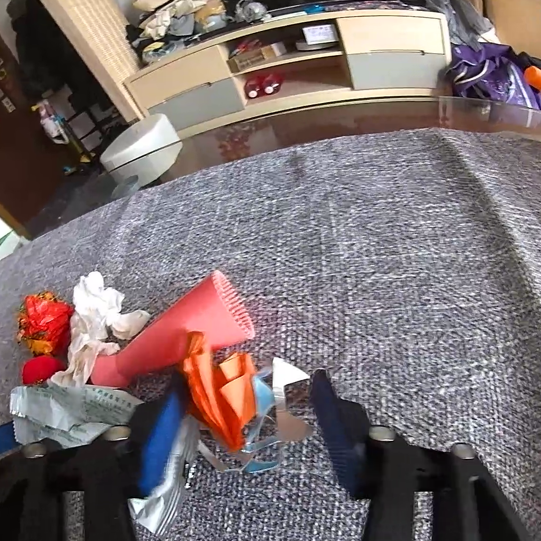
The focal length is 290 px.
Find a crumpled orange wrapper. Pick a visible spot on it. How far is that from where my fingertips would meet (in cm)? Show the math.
Where the fingertips would meet: pixel (249, 387), depth ≈ 12.9 cm
Crumpled orange wrapper: pixel (223, 392), depth ≈ 10.4 cm
Ahead = object depth − fingertip depth = 10.4 − 12.9 = -2.5 cm
Right of the fingertips ≈ -1.0 cm
Down from the fingertips ≈ -0.5 cm
Total distance = √(ahead² + right² + down²) = √((-2.5)² + (-1.0)² + (-0.5)²) = 2.7 cm
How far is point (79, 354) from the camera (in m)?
0.136
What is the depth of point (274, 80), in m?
1.095
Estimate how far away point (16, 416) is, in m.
0.138
